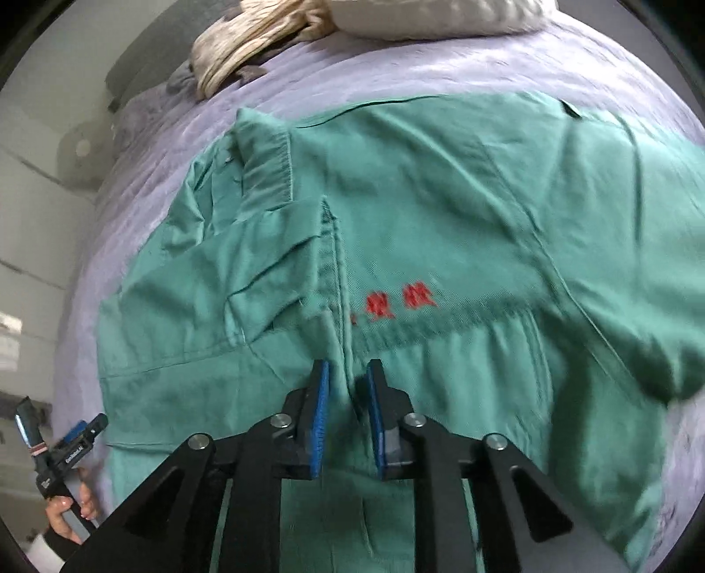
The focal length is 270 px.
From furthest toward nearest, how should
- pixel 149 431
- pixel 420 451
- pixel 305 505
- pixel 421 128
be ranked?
pixel 149 431 > pixel 421 128 > pixel 305 505 > pixel 420 451

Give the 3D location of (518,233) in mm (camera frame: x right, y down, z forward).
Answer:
(83, -31, 107)

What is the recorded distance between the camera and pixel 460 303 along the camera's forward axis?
0.383 feet

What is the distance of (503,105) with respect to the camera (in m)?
0.120

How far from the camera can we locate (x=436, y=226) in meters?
0.131

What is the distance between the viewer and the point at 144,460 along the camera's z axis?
168 millimetres

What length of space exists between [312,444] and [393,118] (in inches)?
7.31

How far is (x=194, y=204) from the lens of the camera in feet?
0.740

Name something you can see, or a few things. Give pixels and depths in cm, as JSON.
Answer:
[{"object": "green garment", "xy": [463, 211], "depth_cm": 12.3}]

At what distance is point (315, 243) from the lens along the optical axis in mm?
152

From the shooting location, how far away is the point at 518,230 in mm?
107

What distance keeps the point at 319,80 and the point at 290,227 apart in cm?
25.3

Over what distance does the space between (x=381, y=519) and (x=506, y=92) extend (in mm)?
298

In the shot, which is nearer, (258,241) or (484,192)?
(484,192)

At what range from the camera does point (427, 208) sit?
0.134m

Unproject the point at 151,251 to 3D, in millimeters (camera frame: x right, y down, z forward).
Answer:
(-221, -52, 251)

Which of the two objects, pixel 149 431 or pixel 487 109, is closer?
pixel 487 109

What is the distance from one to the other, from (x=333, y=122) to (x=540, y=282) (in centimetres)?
17.9
